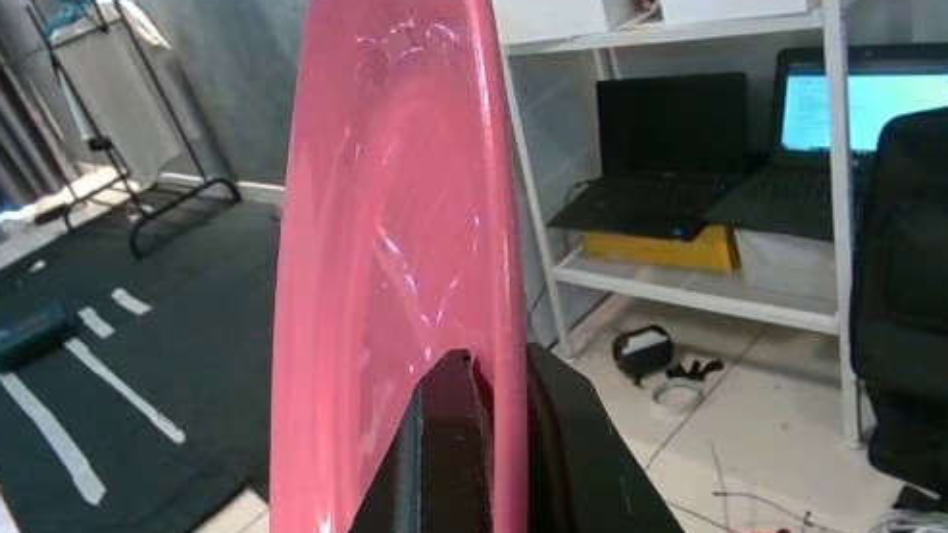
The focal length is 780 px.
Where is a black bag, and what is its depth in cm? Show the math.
Pixel: (935, 266)
Edges: (934, 112), (934, 489)
Size in pixels = 489 - 112 = 377 px
Physical size ~ 45.0 cm
Distance from the camera = focal length * physical size / size in pixels = 780 * 45.0 / 377 = 93.1 cm
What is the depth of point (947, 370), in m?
0.861
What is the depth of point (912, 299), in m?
0.894
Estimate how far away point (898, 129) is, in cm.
91.2
